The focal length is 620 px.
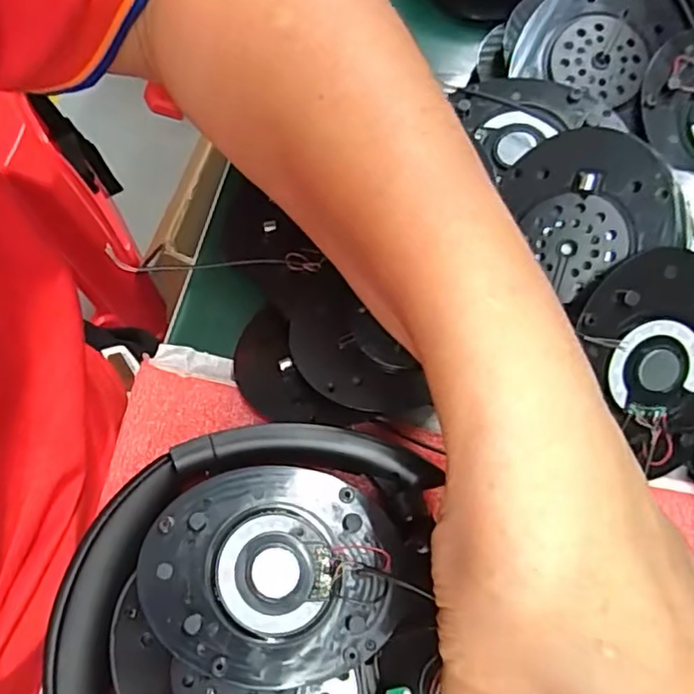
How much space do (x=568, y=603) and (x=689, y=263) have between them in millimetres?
157

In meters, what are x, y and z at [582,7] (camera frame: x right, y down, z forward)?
(0.100, -0.147, 0.297)

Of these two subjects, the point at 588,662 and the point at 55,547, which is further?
the point at 55,547

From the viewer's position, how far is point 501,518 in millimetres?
143

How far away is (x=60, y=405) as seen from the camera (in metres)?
0.305

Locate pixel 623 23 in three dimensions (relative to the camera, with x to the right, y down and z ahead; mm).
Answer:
(117, -139, 296)

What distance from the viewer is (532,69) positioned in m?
0.291

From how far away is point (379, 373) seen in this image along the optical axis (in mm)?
246

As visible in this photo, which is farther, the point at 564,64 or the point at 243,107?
the point at 564,64

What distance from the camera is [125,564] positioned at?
20.7 centimetres

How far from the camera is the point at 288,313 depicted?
259 millimetres

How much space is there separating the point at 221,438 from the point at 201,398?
3.4cm

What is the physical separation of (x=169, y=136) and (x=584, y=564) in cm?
113.3

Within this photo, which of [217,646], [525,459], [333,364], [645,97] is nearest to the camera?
[525,459]

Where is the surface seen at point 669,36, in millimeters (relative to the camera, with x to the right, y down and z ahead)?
(137, -133, 297)

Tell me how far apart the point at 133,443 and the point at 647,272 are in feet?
0.673

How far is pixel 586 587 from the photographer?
141 millimetres

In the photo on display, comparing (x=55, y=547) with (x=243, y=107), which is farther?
(x=55, y=547)

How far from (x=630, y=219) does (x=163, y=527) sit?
204mm

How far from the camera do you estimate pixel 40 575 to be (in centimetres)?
30.7

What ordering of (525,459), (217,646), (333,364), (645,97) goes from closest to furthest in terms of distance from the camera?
(525,459) < (217,646) < (333,364) < (645,97)

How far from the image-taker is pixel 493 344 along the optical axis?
14.7 centimetres

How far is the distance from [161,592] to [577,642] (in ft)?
0.404
